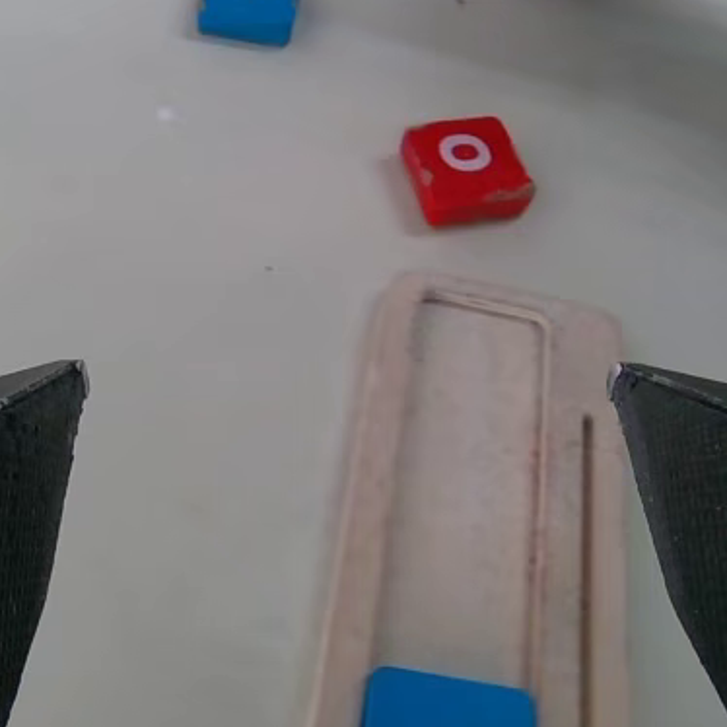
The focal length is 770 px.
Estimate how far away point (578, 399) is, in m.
0.18
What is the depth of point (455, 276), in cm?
19.7
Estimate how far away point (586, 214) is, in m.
0.21
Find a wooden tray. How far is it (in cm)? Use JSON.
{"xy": [481, 553], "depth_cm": 16.1}
